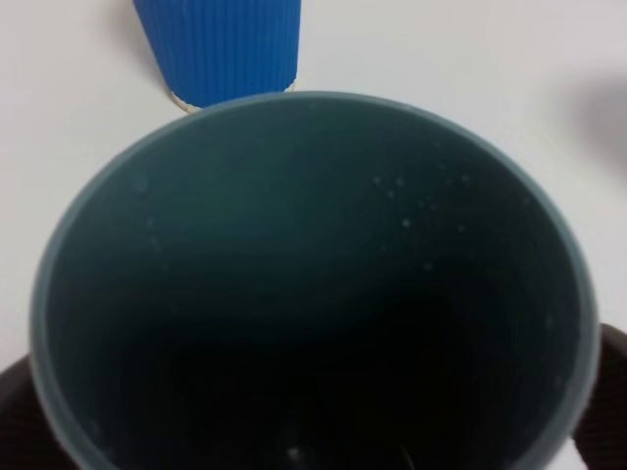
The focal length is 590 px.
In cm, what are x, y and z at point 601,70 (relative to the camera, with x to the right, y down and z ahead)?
(13.6, -7.9, 28.0)

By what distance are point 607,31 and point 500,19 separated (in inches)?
2.16

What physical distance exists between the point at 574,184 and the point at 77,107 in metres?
0.205

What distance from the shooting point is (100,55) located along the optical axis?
0.882 feet

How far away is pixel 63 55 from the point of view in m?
0.266

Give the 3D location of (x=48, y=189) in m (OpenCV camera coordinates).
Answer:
(-0.099, -0.019, 0.223)

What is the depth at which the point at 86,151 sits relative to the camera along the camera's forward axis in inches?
9.30

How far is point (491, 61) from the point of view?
0.280 meters

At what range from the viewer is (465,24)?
29.4 centimetres

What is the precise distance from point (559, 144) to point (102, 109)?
0.629ft

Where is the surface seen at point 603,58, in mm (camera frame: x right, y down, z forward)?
(140, -87, 286)

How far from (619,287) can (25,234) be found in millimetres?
209

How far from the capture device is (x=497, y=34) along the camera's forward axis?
0.959 ft

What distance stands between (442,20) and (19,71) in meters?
0.197

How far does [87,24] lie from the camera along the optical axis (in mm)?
279

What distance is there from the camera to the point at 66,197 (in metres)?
0.222

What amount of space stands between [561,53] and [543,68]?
0.057 ft

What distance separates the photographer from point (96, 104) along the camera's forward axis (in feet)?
0.825
